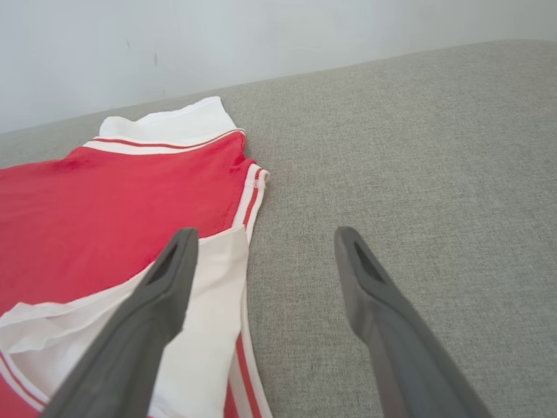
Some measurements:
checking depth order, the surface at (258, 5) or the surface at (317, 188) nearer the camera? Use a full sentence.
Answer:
Out of the surface at (258, 5) and the surface at (317, 188), closest to the camera is the surface at (317, 188).
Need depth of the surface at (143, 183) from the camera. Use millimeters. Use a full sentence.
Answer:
From the lens, the surface at (143, 183) is about 266 mm away.
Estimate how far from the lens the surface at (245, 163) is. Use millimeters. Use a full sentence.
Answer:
From the lens, the surface at (245, 163) is about 243 mm away.
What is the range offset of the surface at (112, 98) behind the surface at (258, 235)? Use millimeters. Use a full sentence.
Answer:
The range offset of the surface at (112, 98) beyond the surface at (258, 235) is 382 mm.
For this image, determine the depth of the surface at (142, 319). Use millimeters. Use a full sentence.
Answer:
Relative to the camera, the surface at (142, 319) sits at a depth of 73 mm.
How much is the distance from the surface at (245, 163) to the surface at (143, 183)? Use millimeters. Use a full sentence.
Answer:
The surface at (245, 163) and the surface at (143, 183) are 85 mm apart.
